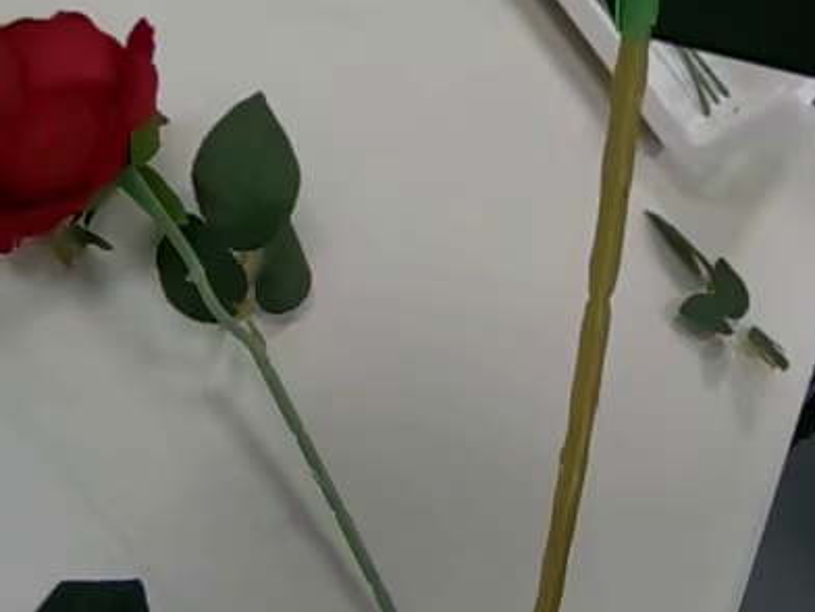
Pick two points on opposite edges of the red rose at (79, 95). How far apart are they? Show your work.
Actual size ≈ 7.1 cm
Endpoints: (79, 15), (79, 213)
Size in pixels = 213 - 15 = 198 px
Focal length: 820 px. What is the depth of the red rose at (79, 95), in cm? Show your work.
Depth = focal length · actual size / size in pixels = 820 · 7.1 / 198 = 29.4 cm
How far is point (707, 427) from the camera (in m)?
0.53
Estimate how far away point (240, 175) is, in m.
0.34
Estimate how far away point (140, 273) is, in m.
0.33
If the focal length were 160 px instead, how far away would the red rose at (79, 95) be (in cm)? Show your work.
Depth = focal length · actual size / size in pixels = 160 · 7.1 / 198 = 5.7 cm
